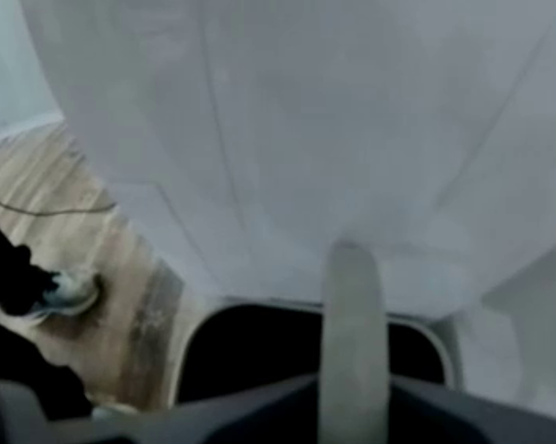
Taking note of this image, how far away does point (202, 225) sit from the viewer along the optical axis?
138 millimetres

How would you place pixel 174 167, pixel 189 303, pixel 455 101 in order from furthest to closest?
pixel 189 303 > pixel 174 167 > pixel 455 101

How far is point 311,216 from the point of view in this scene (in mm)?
115

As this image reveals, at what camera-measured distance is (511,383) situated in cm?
10.8

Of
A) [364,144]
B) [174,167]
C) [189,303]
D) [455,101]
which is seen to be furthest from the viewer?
[189,303]

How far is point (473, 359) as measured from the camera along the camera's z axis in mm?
167

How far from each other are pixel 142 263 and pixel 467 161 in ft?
1.998

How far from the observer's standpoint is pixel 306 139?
8.5cm

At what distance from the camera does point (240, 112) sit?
83mm

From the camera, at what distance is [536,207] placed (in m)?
0.072

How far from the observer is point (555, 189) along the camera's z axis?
0.062 m

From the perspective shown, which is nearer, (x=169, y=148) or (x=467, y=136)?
(x=467, y=136)

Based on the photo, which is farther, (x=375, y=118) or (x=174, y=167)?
(x=174, y=167)

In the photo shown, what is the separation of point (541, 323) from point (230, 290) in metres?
0.260

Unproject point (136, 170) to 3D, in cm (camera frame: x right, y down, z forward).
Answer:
(-6.8, -2.5, 11.4)

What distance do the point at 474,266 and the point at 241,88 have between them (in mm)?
159

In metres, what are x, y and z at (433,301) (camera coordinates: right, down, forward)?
(0.128, 0.065, 0.162)

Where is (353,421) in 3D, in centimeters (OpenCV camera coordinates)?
(2.0, 6.3, 5.7)

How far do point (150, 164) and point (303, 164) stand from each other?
0.070 metres

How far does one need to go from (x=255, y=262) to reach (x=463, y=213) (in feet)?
0.415

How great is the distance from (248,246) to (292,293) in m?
0.066

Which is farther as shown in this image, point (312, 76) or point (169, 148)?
point (169, 148)

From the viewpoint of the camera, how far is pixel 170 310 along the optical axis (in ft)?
1.517
